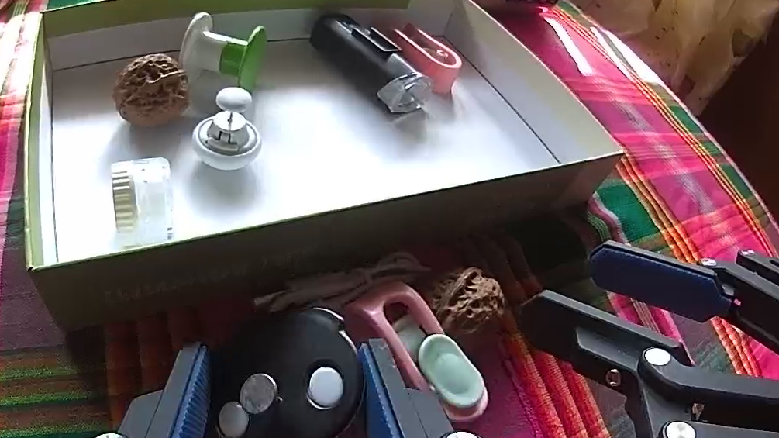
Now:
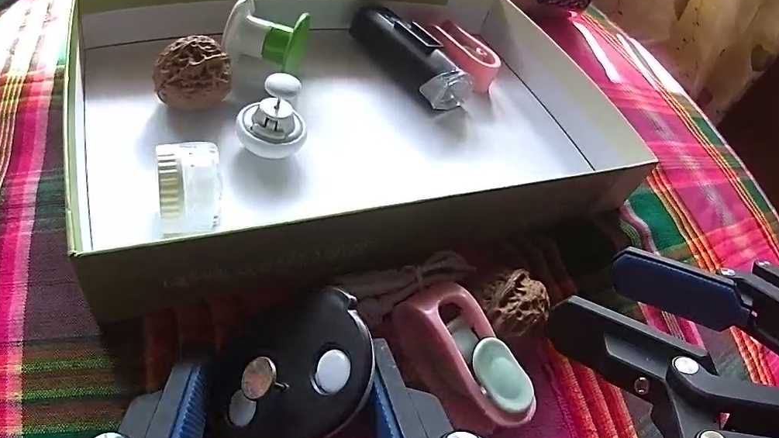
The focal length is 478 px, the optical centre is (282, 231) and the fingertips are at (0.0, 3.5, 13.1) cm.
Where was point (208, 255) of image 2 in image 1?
[164, 264]
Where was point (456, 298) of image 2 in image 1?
[402, 298]
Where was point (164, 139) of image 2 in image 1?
[123, 156]
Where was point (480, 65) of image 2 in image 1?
[441, 66]
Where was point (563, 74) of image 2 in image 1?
[526, 71]
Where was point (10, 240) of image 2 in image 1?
out of view
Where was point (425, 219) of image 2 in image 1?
[382, 220]
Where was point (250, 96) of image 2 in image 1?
[208, 110]
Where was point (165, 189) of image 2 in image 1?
[120, 204]
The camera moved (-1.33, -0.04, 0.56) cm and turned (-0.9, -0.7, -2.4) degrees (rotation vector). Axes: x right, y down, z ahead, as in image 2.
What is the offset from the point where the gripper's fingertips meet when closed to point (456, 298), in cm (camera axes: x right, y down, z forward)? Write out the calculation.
In image 1: (402, 298)
Lens distortion: too large to triangulate
Depth ≈ 12.6 cm
Right of the camera ≈ 4.8 cm
Down from the camera ≈ 1.9 cm
Offset = (right, down, depth) − fingertips = (4.8, 1.9, 12.6) − (0.0, 3.5, 13.1) = (4.8, -1.6, -0.5) cm
If I closed now, would that point be between the fingertips? maybe
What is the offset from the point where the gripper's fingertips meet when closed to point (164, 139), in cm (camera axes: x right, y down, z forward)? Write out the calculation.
In image 1: (123, 156)
Lens distortion: too large to triangulate
Depth ≈ 17.4 cm
Right of the camera = (x − centre x) × depth ÷ focal length = (164 − 282) × 17.4 ÷ 478 = -4.3 cm
Down from the camera = (y − centre y) × depth ÷ focal length = (139 − 231) × 17.4 ÷ 478 = -3.3 cm
Offset = (right, down, depth) − fingertips = (-4.3, -3.3, 17.4) − (0.0, 3.5, 13.1) = (-4.3, -6.8, 4.3) cm
If I closed now, would that point be between the fingertips? no
